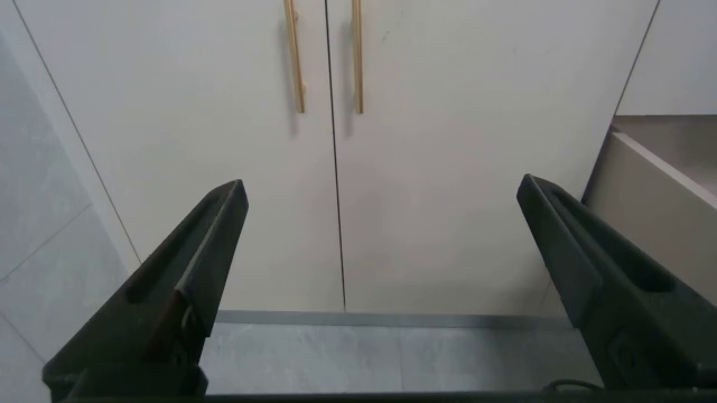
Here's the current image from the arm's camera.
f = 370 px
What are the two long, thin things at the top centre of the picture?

They are the handles of the cabinet doors.

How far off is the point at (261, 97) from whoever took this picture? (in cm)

52.6 cm

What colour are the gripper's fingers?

The gripper's fingers are black.

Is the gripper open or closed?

It is open.

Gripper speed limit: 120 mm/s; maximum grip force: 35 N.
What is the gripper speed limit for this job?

The gripper speed limit is 120 mm/s.

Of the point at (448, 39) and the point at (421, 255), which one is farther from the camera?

The point at (421, 255)

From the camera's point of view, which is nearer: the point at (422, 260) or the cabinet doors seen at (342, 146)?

The cabinet doors seen at (342, 146)

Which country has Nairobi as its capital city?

Nairobi is the capital city of Kenya.

